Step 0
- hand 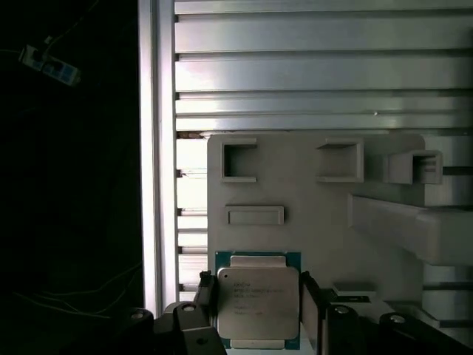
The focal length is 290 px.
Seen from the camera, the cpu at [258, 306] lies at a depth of 15.0 cm.
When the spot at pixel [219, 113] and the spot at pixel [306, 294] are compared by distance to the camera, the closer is the spot at pixel [306, 294].
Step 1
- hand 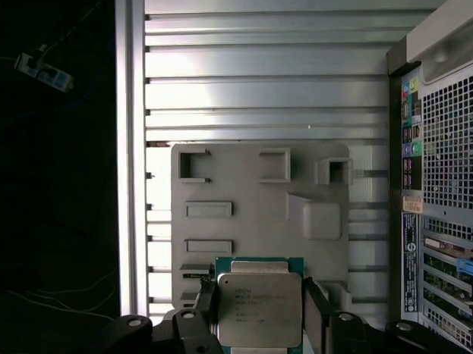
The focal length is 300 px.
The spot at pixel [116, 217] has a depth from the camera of 119.9 cm.
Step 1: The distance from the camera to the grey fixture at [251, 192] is 36.8 cm.
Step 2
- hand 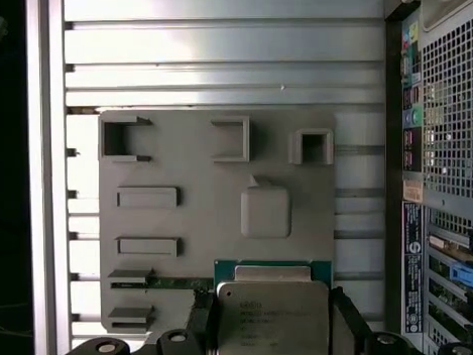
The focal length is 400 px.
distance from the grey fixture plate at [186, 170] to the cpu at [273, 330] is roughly 23.4 cm
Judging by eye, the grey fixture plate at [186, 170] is 37.0 cm from the camera.
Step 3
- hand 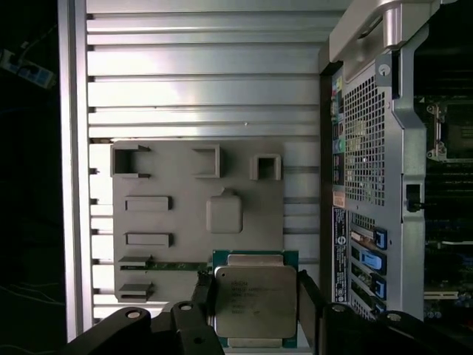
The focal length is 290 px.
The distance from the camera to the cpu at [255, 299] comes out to 15.1 cm.
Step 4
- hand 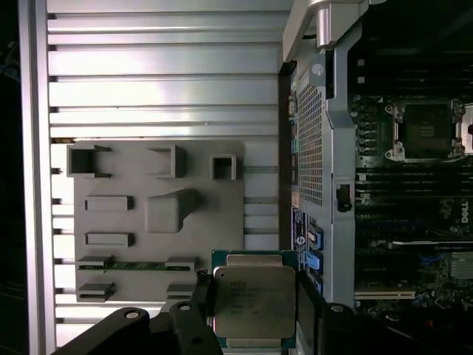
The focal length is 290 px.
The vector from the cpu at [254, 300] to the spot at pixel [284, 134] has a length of 24.4 cm.
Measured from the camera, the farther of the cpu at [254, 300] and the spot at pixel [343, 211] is the spot at pixel [343, 211].
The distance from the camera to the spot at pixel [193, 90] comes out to 37.4 cm.
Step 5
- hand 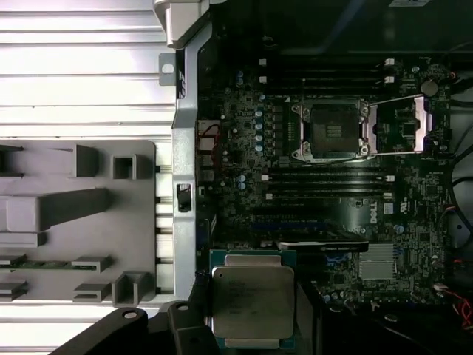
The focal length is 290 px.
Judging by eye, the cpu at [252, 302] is 14.6 cm from the camera.
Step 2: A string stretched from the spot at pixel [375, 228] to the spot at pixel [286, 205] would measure 17.9 cm.
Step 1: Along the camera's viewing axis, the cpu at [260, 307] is 15.0 cm out.
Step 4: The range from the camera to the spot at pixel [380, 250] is 35.8 cm.
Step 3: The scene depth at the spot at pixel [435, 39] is 31.0 cm.
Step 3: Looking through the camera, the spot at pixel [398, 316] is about 10.5 cm away.
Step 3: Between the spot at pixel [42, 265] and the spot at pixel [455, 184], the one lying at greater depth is the spot at pixel [42, 265].
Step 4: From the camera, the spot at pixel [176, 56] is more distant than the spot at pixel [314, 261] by 13.2 cm.
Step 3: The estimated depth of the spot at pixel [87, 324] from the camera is 38.7 cm.
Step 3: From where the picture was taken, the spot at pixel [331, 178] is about 35.9 cm away.
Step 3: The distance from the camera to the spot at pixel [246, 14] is 37.0 cm.
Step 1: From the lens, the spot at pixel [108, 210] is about 119.6 cm away.
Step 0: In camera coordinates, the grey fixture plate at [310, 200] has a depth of 29.2 cm.
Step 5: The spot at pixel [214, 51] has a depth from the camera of 26.3 cm.
